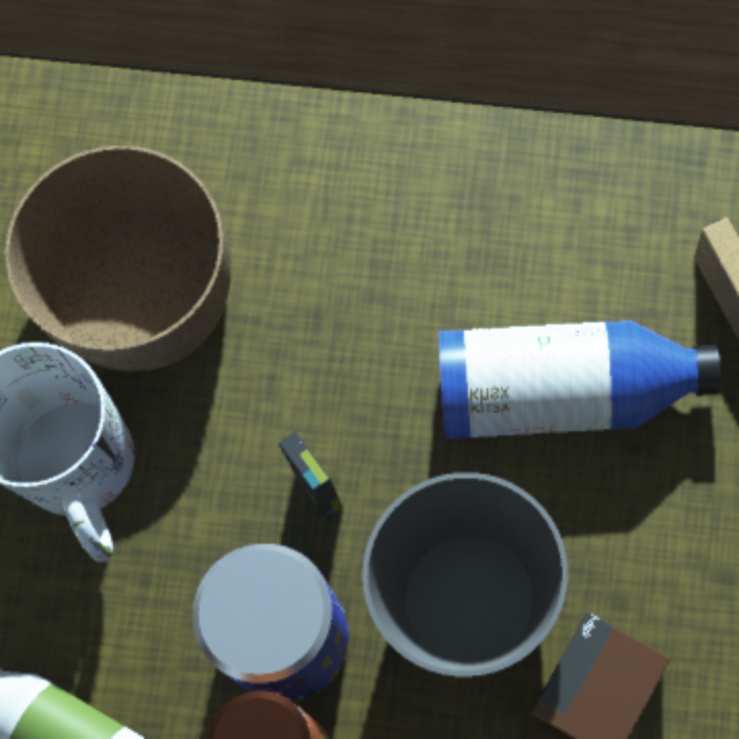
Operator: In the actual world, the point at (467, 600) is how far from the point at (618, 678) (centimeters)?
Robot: 11 cm.
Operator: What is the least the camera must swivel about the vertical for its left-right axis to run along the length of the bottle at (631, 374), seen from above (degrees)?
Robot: 2°.
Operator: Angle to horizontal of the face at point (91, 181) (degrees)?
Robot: 85°.
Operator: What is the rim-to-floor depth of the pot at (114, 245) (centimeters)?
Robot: 7 cm.
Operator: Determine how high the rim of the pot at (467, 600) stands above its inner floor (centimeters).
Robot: 9 cm.
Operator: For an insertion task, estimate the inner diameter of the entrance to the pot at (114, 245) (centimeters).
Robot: 12 cm.
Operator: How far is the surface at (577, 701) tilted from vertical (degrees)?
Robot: 90°.
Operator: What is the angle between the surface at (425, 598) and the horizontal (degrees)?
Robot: 0°.
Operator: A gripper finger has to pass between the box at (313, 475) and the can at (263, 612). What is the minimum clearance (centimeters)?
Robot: 4 cm.
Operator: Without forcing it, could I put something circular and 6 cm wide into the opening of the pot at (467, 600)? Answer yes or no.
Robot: Yes.
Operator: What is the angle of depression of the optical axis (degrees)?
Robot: 73°.
